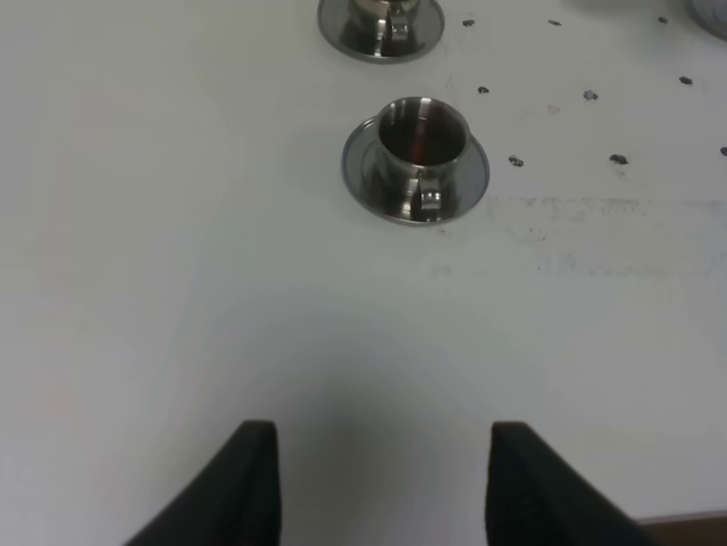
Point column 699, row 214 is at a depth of 18 in.
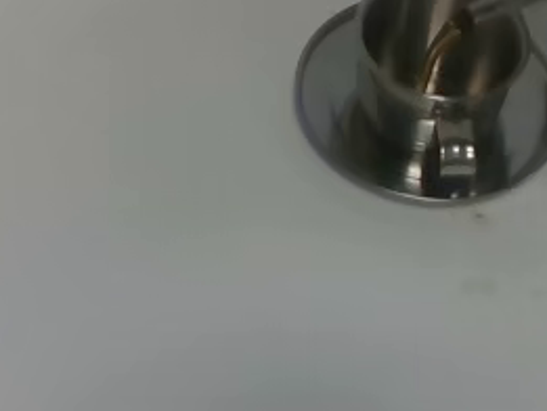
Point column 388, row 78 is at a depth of 16 in.
